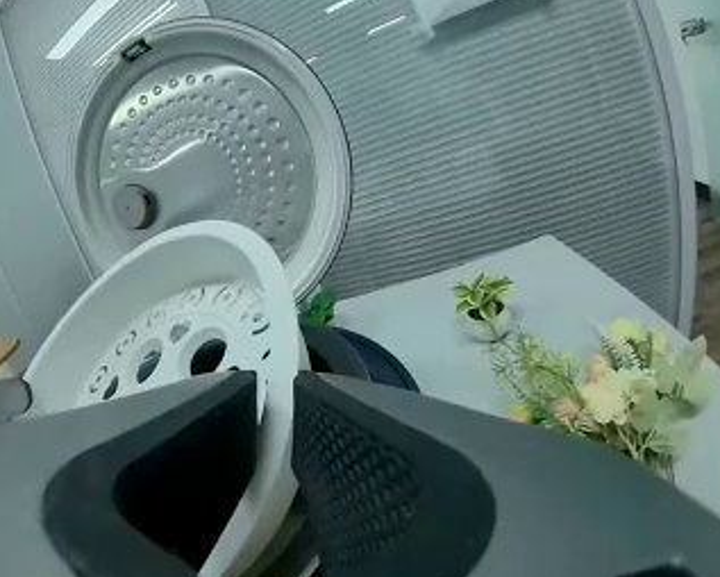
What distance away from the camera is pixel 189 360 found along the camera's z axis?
0.511 ft

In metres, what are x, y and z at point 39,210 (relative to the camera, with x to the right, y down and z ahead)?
(-1.582, -0.319, 1.217)

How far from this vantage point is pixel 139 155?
244 mm

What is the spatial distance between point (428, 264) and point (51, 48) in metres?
1.689

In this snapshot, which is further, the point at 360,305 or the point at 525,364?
the point at 360,305

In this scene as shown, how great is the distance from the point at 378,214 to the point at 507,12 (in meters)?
0.625

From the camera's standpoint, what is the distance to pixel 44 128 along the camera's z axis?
0.991 meters

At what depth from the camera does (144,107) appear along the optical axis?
0.227m

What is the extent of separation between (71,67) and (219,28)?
4.415 ft

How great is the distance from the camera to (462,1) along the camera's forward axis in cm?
65.8

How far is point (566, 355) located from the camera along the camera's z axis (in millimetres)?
324

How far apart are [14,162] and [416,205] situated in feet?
6.364

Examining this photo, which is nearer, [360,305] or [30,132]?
[360,305]

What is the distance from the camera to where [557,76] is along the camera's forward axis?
0.733 metres

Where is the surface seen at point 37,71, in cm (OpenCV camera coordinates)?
(-136.2, -89.0, 85.7)

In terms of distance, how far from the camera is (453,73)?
0.761m

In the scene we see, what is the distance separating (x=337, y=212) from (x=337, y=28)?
30.26 inches

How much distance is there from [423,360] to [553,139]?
68.0cm

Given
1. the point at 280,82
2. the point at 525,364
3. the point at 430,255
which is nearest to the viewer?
the point at 280,82

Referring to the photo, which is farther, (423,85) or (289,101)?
(423,85)

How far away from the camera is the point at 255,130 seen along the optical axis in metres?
0.238

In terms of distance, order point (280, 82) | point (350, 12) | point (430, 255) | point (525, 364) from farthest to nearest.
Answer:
point (430, 255), point (350, 12), point (525, 364), point (280, 82)

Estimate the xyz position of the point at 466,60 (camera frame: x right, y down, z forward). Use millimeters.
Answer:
(293, -538, 742)
